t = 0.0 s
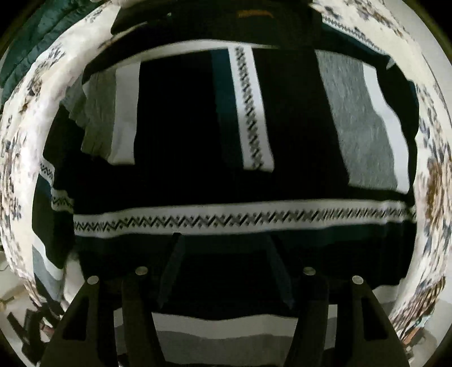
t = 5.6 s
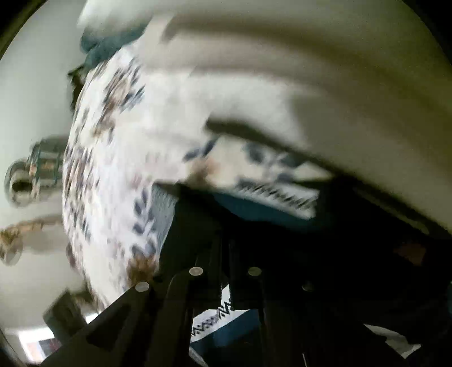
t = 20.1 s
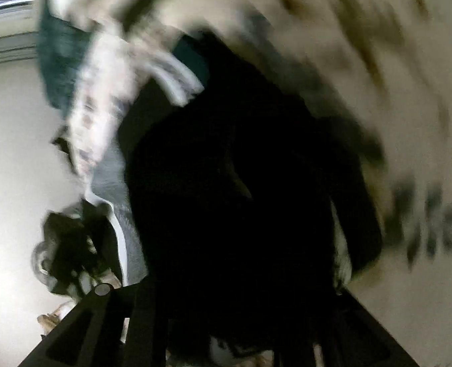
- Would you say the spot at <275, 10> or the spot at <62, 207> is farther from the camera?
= spot at <62, 207>
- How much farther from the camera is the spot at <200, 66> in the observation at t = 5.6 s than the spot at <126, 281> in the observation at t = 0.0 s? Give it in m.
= 0.099
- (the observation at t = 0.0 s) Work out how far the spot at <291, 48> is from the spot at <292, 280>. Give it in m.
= 0.182
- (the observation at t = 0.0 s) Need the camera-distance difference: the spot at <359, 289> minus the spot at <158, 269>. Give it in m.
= -0.025
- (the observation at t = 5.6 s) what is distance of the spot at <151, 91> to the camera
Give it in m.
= 0.196
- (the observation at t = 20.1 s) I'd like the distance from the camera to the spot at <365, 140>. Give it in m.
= 0.091
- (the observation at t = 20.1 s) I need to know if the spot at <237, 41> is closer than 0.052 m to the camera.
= No.
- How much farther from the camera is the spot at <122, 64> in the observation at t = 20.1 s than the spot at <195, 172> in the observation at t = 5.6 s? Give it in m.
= 0.080
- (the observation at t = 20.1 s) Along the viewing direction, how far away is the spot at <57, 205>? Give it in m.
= 1.375
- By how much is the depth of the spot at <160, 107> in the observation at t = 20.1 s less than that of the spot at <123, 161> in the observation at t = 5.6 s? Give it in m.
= 0.066
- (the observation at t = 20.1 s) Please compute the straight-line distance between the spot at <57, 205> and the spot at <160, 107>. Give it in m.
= 1.936
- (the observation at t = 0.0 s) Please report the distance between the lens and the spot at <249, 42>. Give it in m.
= 0.112
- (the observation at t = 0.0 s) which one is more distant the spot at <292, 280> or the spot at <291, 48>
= spot at <291, 48>
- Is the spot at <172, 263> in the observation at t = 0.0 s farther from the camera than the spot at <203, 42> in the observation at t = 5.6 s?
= No.
